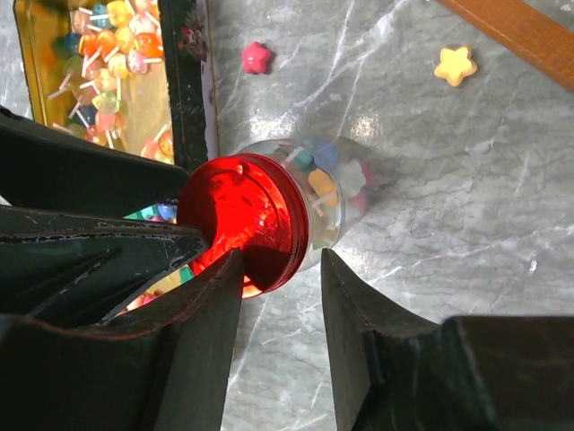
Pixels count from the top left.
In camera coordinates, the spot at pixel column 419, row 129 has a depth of 24 centimetres.
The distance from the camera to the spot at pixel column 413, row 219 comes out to 25 centimetres.
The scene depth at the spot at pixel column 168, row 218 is 33 centimetres.
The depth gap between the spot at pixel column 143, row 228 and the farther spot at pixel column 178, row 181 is 5 centimetres.
